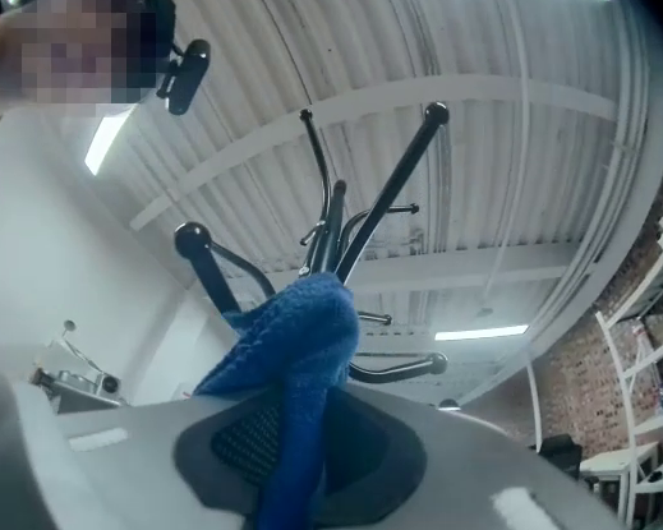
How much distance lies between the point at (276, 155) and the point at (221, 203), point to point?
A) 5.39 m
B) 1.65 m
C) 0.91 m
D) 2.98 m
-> C)
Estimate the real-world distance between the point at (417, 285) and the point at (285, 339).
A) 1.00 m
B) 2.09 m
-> B)
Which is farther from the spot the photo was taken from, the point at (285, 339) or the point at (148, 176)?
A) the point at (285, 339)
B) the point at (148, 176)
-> B)
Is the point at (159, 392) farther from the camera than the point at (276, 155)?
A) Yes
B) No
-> A)
